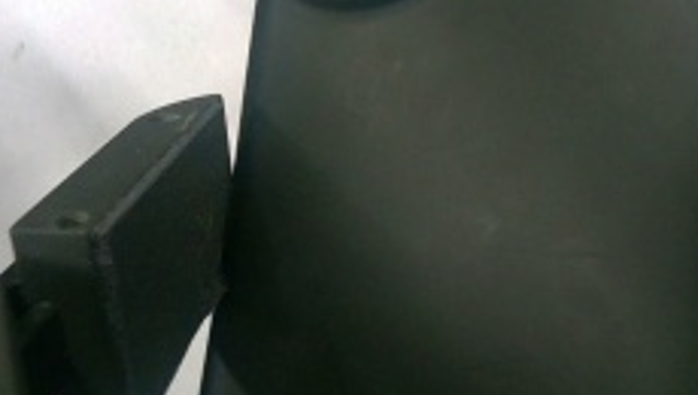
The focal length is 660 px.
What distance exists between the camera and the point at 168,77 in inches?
10.66

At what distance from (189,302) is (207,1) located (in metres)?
0.227

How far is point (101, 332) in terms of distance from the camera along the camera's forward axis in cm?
7.0

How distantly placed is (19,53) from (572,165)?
297 millimetres

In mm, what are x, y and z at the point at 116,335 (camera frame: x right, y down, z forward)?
(-23, 14, 70)

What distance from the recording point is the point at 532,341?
0.275 feet

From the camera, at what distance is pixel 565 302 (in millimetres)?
85

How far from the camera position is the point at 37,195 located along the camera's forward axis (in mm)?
265

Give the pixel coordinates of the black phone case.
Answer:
(481, 192)

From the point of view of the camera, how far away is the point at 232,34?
26.9 cm

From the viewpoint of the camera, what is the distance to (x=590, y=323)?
83 millimetres

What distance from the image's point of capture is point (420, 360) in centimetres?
8.7

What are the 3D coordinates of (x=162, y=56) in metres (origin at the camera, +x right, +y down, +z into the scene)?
(-0.075, -0.058, 0.279)
